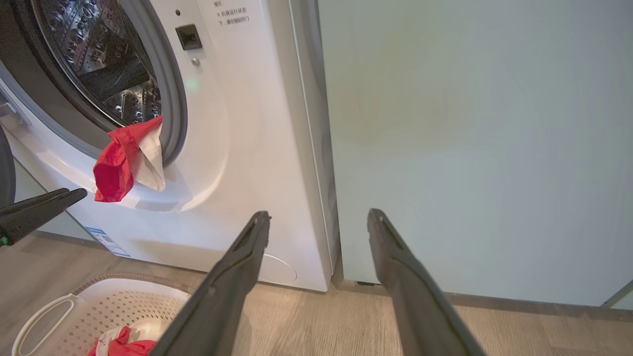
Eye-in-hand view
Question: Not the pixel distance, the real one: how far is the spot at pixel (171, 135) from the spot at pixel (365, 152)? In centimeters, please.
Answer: 26.6 cm

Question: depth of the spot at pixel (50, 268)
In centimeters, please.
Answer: 67.7 cm

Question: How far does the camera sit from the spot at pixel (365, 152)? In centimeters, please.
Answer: 26.7 cm

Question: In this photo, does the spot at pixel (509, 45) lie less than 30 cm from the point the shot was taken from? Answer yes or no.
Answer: yes

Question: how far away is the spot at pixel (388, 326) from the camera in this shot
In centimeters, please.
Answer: 45.4 cm

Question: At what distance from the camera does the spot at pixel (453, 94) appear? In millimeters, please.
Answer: 212 mm

